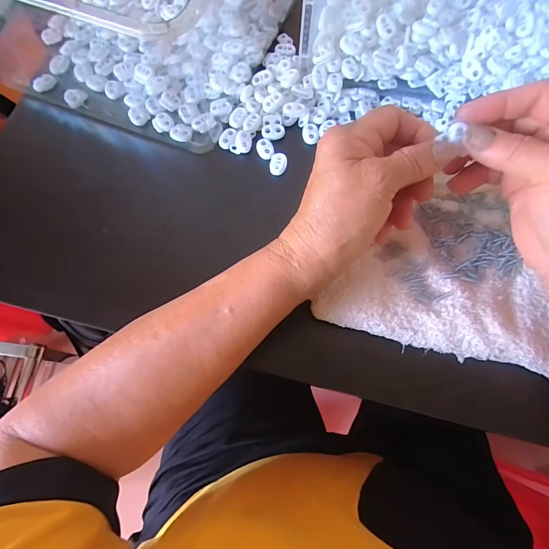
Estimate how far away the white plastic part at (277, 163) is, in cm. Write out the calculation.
Edge pixels: (278, 152), (278, 176)
Physical span ≈ 2.2 cm
Span in pixels = 176 - 152 = 24 px
Focal length ≈ 360 px
Depth = focal length · physical span / span in pixels = 360 · 2.2 / 24 = 33.0 cm
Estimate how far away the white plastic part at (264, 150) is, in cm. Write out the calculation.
Edge pixels: (264, 138), (264, 160)
Physical span ≈ 2.1 cm
Span in pixels = 160 - 138 = 22 px
Depth = focal length · physical span / span in pixels = 360 · 2.1 / 22 = 34.4 cm
